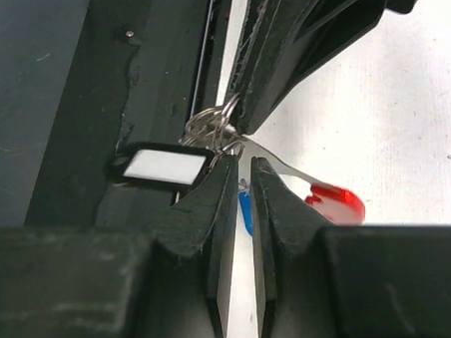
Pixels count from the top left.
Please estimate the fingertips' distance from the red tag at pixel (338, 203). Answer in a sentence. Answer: The fingertips are 60 mm from the red tag at pixel (338, 203).
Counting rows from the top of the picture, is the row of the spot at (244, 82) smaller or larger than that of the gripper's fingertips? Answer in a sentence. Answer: The row number is smaller for the spot at (244, 82).
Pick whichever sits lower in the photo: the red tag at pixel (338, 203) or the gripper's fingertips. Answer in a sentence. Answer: In the photo, the red tag at pixel (338, 203) appears lower than the gripper's fingertips.
